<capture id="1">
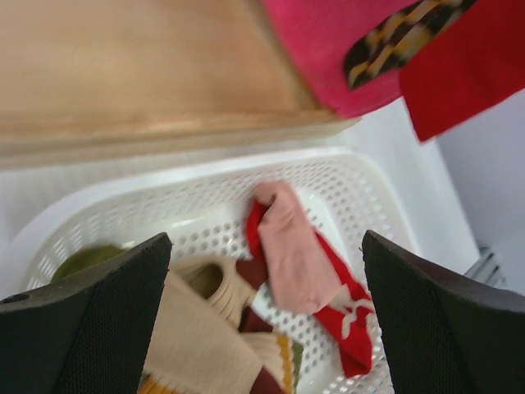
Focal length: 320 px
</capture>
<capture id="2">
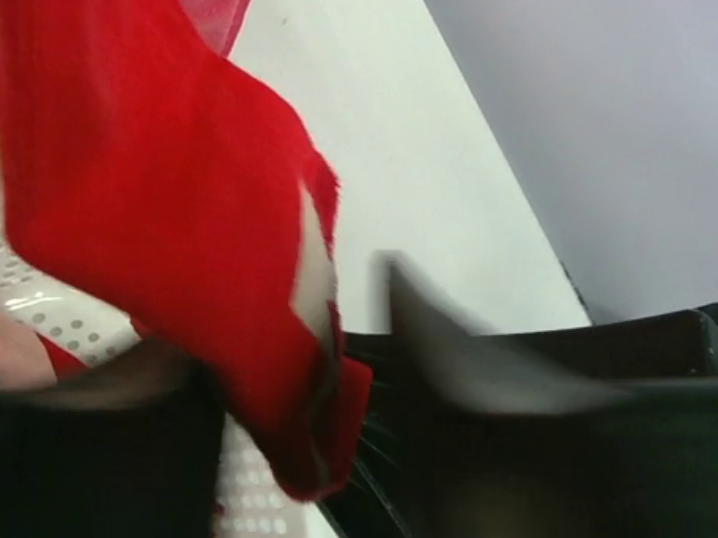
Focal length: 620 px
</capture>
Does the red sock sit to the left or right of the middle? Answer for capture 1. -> Right
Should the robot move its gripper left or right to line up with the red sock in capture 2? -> Left
